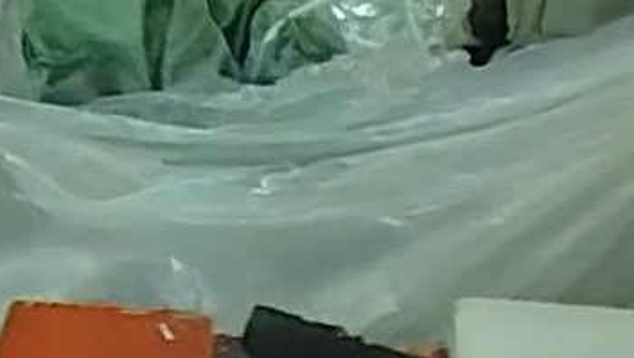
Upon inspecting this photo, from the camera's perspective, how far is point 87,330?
2.043ft

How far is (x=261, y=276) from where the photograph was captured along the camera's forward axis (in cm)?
73.2

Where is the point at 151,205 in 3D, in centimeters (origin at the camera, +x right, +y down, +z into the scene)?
(-10.9, 1.8, 75.4)

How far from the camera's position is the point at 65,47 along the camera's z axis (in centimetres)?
122.3

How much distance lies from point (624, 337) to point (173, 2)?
71.1 centimetres

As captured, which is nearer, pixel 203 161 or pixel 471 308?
pixel 471 308

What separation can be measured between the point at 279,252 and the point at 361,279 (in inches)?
2.48

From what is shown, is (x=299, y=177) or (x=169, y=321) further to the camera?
(x=299, y=177)

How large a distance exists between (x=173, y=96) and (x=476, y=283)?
12.80 inches

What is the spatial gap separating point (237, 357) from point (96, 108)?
0.342 meters

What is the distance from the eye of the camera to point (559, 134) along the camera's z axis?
2.056 ft

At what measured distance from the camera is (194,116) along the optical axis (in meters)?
0.836

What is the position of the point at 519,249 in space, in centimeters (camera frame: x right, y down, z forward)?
(11.6, 4.0, 63.1)

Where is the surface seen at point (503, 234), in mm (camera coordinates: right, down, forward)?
(106, 32, 624)

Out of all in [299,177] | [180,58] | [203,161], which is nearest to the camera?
[299,177]

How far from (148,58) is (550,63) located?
63.3 centimetres

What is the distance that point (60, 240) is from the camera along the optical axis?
87.4 centimetres

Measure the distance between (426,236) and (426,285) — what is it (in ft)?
0.099

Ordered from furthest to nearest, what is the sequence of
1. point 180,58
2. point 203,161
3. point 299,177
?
point 180,58 → point 203,161 → point 299,177

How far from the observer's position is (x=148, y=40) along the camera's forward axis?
1201mm

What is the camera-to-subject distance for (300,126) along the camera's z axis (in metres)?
0.782

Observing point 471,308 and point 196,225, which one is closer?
point 471,308

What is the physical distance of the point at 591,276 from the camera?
0.671m
